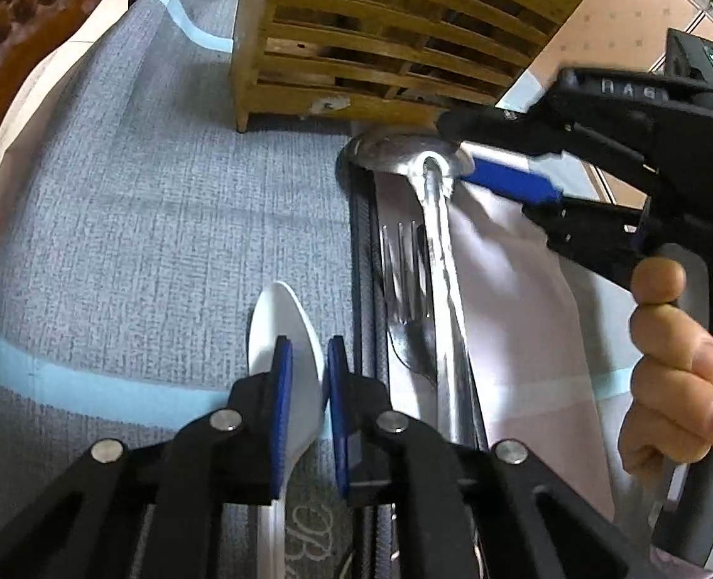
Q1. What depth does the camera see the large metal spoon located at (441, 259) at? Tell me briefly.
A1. It's 16.1 centimetres away.

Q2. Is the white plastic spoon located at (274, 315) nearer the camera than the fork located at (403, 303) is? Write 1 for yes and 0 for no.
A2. 1

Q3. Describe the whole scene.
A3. A black gripper with blue-lined jaws reaches over a table covered with a grey cloth, its jaws around a white spoon. Metal cutlery lies on a pale cloth to the right, and a slatted wooden object stands at the back. A hand holds a black device at the right edge.

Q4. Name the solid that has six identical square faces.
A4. A cube

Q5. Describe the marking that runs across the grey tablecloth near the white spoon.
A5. A light blue stripe runs across the grey woven cloth.

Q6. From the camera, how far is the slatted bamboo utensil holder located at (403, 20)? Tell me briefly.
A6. Roughly 12.9 centimetres.

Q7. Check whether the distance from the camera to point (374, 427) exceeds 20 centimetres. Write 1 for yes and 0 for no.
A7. 0

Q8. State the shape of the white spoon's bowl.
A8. A pointed oval

